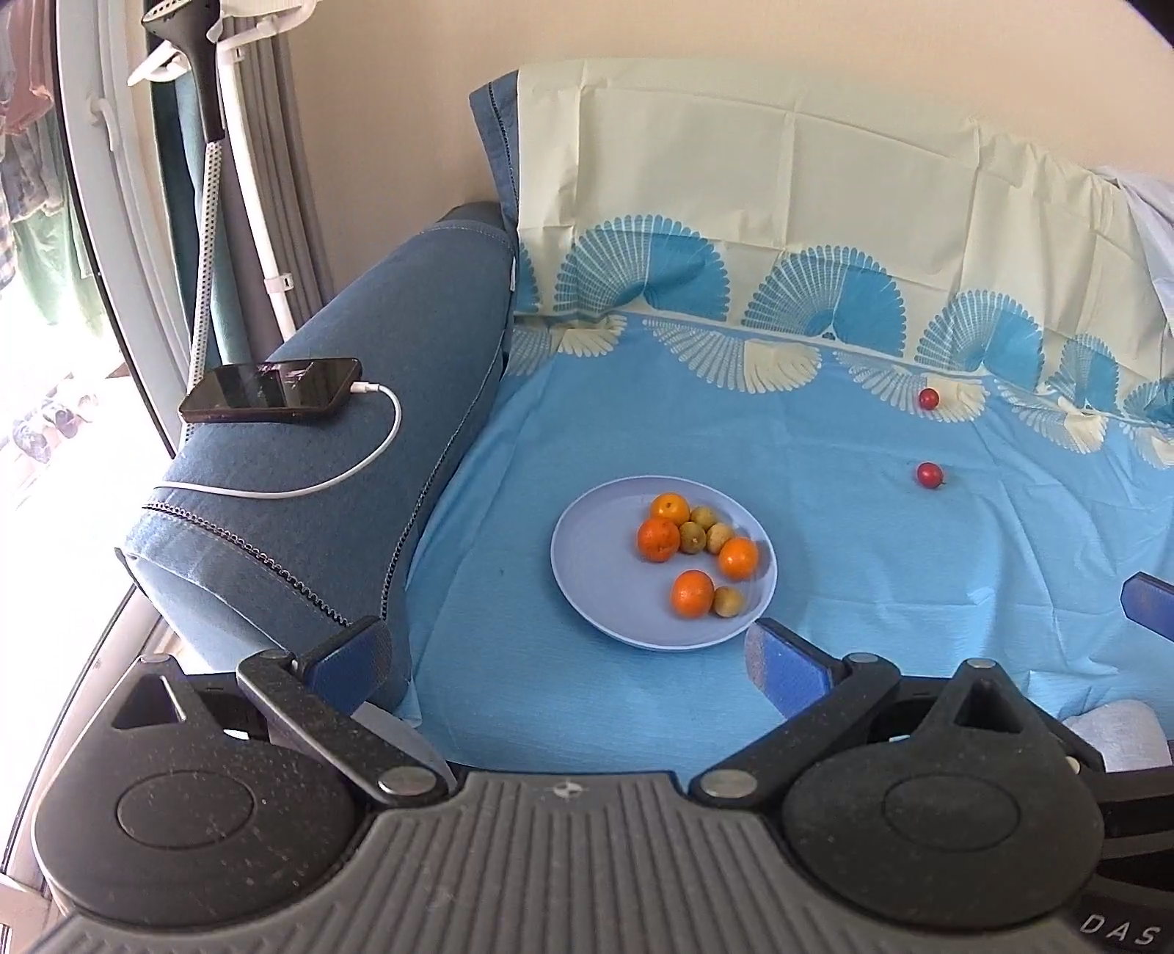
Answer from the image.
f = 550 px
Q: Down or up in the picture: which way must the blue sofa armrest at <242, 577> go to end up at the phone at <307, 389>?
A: Up
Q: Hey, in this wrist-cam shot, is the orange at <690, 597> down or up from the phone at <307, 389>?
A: Down
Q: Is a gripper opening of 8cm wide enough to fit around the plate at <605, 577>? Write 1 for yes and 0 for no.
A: 0
